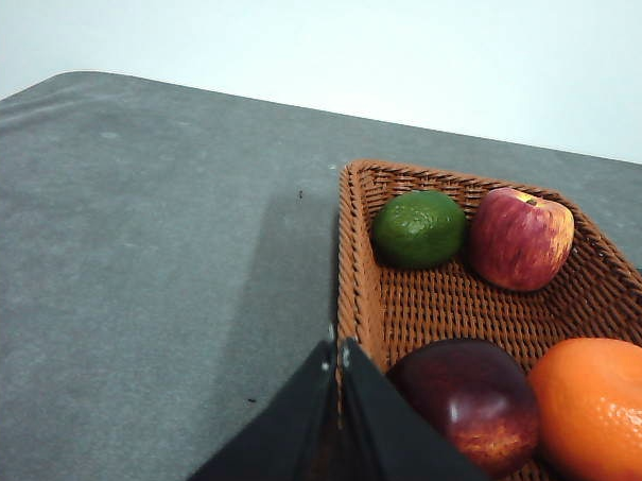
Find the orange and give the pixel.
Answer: (604, 418)
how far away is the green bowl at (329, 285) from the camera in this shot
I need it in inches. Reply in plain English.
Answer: I don't see the green bowl anywhere in the frame.
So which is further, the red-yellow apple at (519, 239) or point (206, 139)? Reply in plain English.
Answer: As for the red-yellow apple at (519, 239) and point (206, 139), the farther away is point (206, 139).
